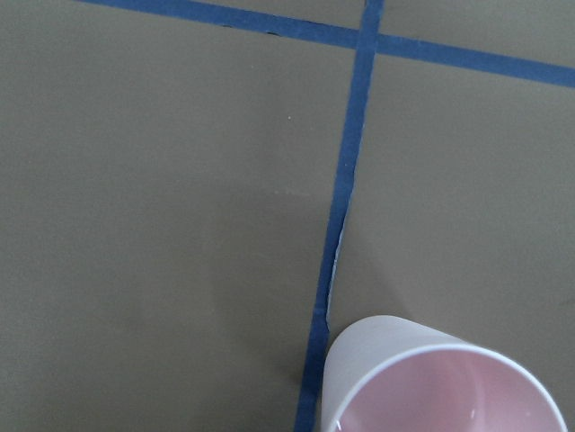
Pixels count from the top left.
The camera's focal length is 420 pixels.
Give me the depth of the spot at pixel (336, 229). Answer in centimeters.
roughly 20.9 centimeters
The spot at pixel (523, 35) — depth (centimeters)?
roughly 21.1 centimeters
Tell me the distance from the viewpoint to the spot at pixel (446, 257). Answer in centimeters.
roughly 21.0 centimeters
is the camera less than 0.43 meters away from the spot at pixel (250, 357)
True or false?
true
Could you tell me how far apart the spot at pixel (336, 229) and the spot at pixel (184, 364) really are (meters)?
roughly 0.101 meters
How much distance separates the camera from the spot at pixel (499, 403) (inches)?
roughly 8.0 inches
